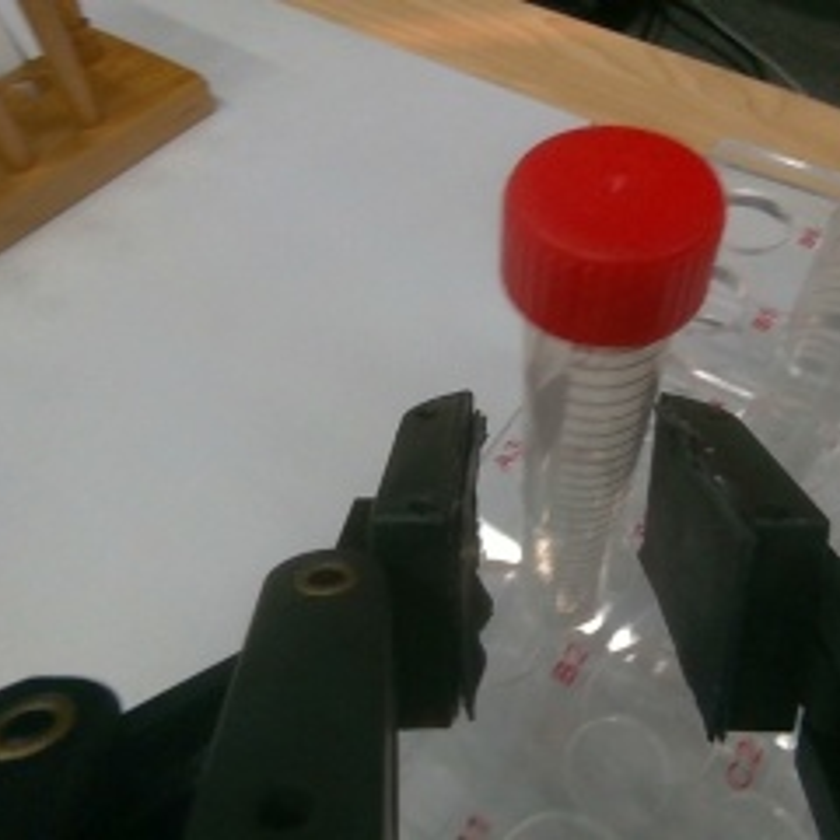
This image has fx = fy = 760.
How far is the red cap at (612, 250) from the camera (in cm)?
7.4
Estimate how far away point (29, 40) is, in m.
0.339
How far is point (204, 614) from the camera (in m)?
0.179
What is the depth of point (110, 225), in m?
0.261
